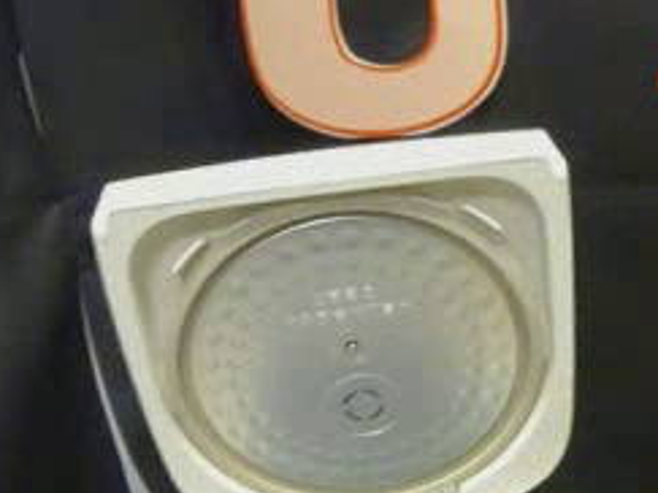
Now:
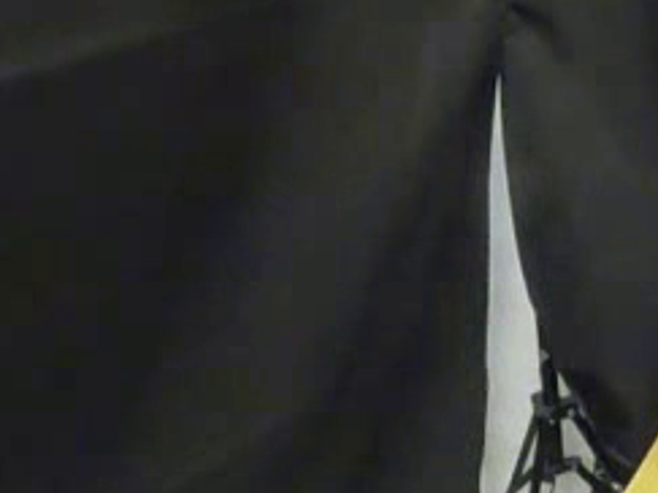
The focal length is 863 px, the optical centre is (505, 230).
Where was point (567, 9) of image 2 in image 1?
hidden
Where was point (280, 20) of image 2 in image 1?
out of view
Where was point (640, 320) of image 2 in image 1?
out of view
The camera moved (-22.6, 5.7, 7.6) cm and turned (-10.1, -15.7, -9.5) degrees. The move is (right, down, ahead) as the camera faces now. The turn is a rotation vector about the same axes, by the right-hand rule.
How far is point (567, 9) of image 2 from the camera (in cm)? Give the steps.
In image 1: hidden, so can't triangulate
Depth ≈ 95.6 cm
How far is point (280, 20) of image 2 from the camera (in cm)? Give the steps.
In image 1: out of view, so can't triangulate
Depth ≈ 68.1 cm
